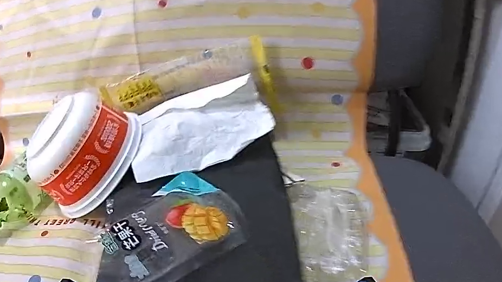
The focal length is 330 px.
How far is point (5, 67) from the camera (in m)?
0.447
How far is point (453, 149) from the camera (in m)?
0.627
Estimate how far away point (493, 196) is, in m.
0.492
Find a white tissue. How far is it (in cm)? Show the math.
Pixel: (199, 129)
Endpoints: (138, 150), (267, 107)
Apparent size = sqrt((267 - 138)^2 + (150 - 107)^2) = 136 px
Physical size ≈ 14.5 cm
Distance from the camera = focal length * physical size / apparent size = 330 * 14.5 / 136 = 35.2 cm
